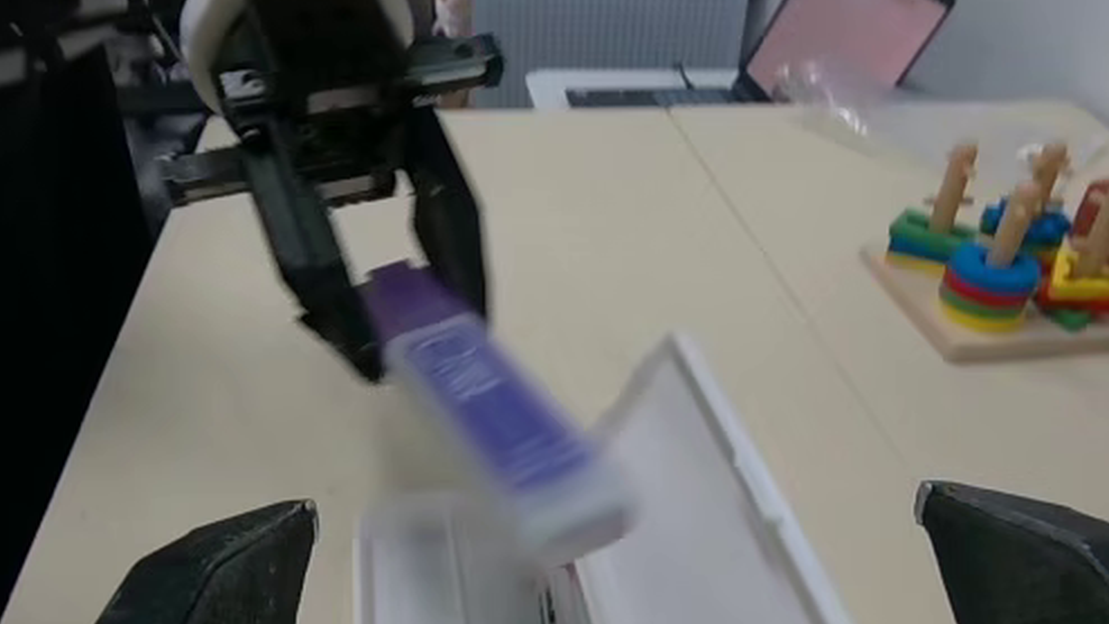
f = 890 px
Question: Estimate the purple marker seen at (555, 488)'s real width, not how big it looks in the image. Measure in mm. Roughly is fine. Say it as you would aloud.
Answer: twenty-four millimetres

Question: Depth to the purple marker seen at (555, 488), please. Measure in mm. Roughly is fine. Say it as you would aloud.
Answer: one hundred ninety-two millimetres

